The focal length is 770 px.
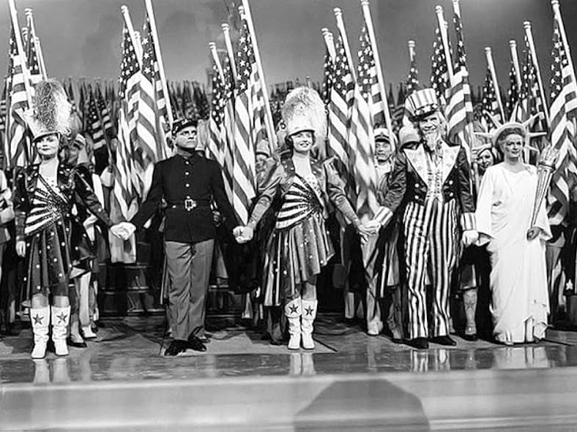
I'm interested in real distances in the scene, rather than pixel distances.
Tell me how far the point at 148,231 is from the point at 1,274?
47.6 inches

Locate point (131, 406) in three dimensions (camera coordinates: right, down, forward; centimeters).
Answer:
(-91, 111, 450)

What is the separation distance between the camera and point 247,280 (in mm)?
6035

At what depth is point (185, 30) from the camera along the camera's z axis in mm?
7501

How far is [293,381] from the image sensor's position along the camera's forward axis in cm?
464

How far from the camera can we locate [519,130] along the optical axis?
223 inches

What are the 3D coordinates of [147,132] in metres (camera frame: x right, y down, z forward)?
(-1.22, -0.72, 6.70)

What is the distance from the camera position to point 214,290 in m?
7.31

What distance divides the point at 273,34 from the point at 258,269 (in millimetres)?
2762

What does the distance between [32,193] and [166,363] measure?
1.46m

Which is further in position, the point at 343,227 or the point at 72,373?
the point at 343,227

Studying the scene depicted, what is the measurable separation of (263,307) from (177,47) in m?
2.91

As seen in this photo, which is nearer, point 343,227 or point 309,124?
point 309,124

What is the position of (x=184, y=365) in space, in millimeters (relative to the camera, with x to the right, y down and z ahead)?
(-675, 977, 5036)

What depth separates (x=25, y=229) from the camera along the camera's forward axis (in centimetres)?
520

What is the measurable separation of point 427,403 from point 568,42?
15.4 feet

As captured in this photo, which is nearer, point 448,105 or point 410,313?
point 410,313

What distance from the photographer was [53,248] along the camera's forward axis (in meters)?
5.17

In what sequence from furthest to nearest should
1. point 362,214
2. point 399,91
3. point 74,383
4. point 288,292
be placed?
point 399,91, point 362,214, point 288,292, point 74,383

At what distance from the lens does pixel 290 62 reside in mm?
7613

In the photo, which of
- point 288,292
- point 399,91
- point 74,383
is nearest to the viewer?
point 74,383

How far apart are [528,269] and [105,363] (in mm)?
3121

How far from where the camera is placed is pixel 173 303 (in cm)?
539
